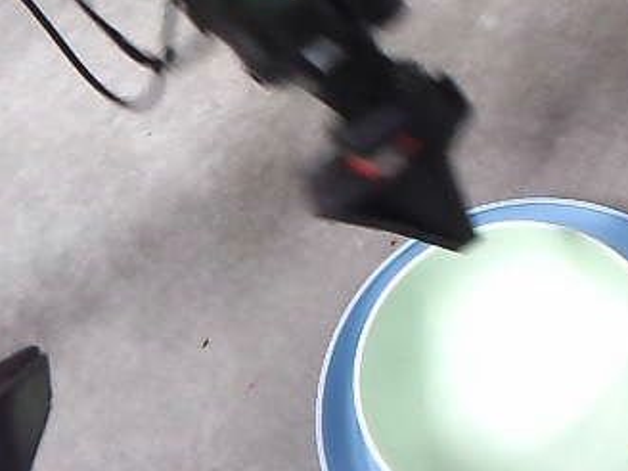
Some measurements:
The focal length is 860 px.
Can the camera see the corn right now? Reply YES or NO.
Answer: NO
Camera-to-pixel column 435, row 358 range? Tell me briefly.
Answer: Close to 0.42 m.
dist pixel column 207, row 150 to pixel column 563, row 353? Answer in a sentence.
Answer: I'd say 0.28 m.
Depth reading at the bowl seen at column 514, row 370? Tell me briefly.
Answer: 0.41 m or so.
